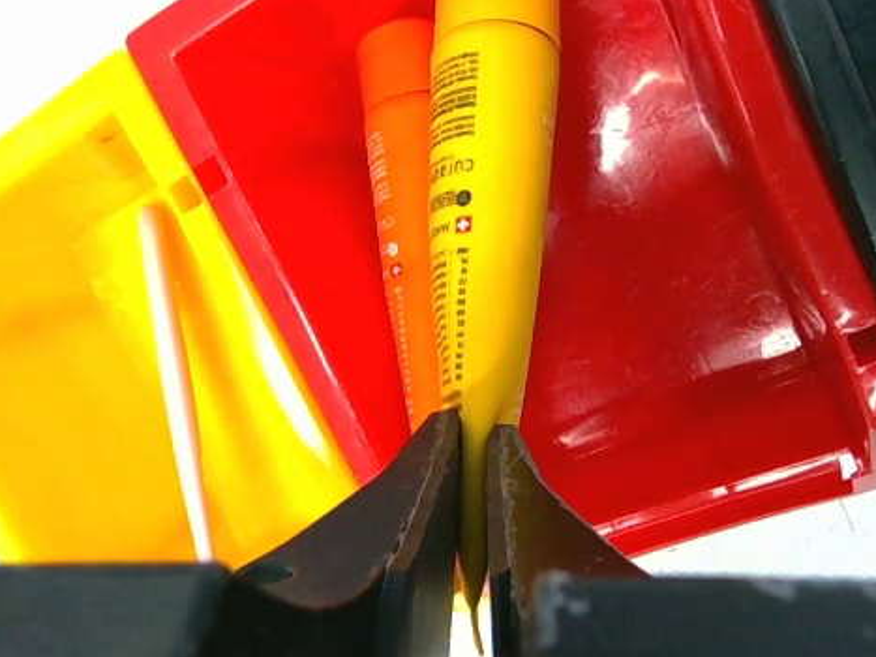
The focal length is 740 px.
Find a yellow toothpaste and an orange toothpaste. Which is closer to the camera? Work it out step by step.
Yellow toothpaste: at (496, 49), depth ≈ 15.3 cm
Orange toothpaste: at (396, 51), depth ≈ 18.9 cm
Comparison: 15.3 < 18.9
Closer: yellow toothpaste
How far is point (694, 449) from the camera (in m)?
0.212
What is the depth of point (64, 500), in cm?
22.5
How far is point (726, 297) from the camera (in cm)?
21.9
